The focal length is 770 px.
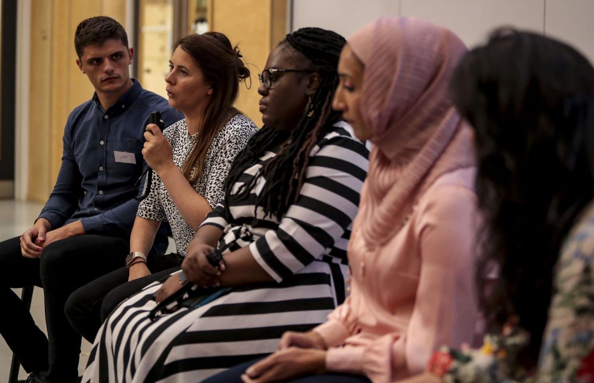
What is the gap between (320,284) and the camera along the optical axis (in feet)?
6.96

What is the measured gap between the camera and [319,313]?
2089 mm

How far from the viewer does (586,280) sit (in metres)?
0.99

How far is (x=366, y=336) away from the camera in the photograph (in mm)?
1628

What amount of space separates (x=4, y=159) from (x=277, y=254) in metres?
9.91

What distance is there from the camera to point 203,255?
2.14 metres

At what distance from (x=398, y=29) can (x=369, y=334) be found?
64cm

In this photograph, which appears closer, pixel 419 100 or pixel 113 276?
pixel 419 100

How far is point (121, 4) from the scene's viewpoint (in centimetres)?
947

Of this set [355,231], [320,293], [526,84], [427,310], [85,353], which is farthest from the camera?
[85,353]

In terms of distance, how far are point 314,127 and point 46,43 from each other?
29.5 feet

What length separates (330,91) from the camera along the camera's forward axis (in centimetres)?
222

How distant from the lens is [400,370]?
4.88ft

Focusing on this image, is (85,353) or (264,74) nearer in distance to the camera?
(264,74)

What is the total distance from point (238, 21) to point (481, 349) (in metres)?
5.81

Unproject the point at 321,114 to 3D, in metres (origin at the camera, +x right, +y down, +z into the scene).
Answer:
(0.07, -0.22, 2.19)

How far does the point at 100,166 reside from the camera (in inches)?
130

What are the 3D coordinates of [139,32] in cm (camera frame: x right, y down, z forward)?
(-192, -195, 939)

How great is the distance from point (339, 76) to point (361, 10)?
395 centimetres

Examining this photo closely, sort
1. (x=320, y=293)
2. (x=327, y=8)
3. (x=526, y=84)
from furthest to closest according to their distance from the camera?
1. (x=327, y=8)
2. (x=320, y=293)
3. (x=526, y=84)

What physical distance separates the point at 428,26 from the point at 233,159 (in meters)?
1.24

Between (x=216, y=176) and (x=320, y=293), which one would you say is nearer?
(x=320, y=293)

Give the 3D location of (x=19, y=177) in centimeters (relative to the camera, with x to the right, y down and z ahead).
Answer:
(-397, -20, 1100)
